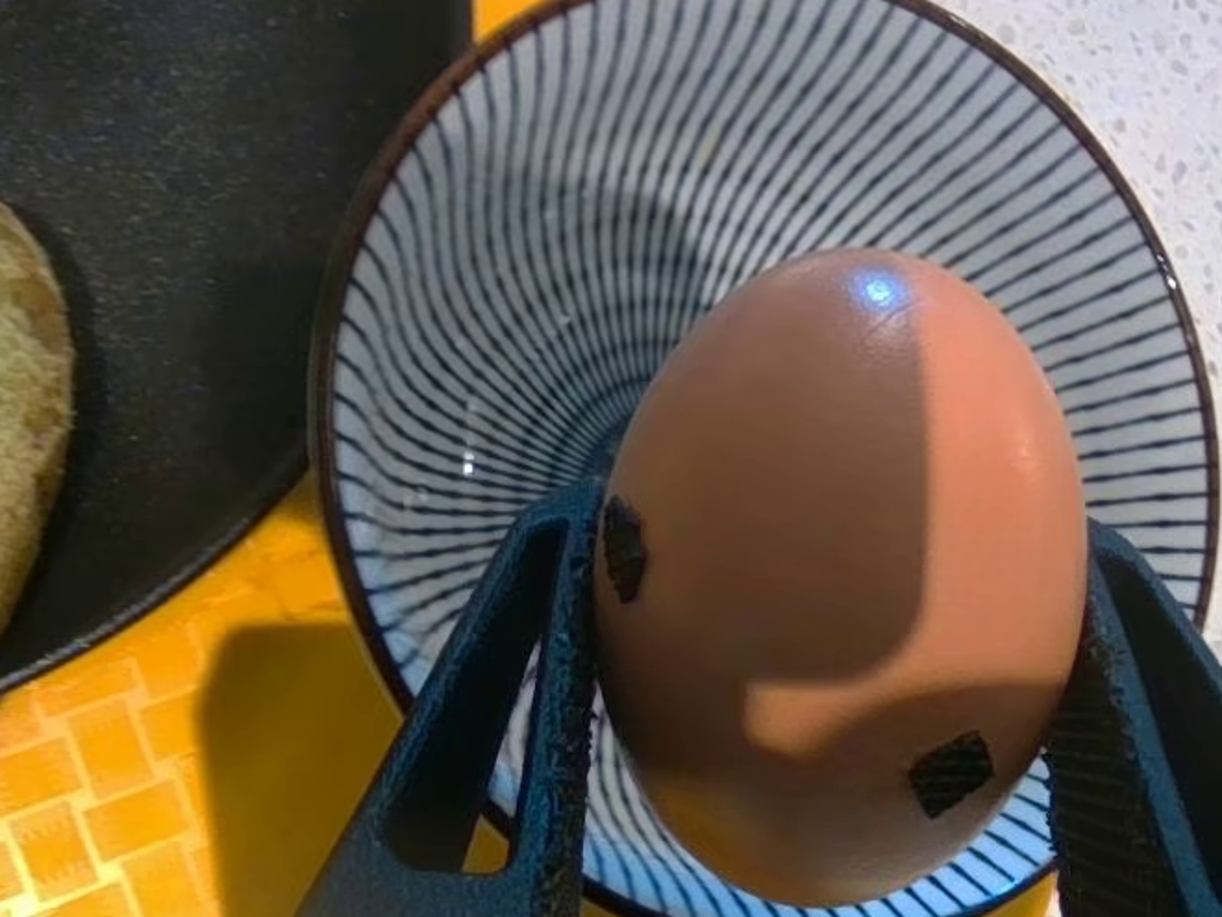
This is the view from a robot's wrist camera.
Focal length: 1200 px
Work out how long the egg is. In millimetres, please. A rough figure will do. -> 56 millimetres
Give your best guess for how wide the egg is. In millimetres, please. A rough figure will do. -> 40 millimetres
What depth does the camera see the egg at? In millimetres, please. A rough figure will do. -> 89 millimetres
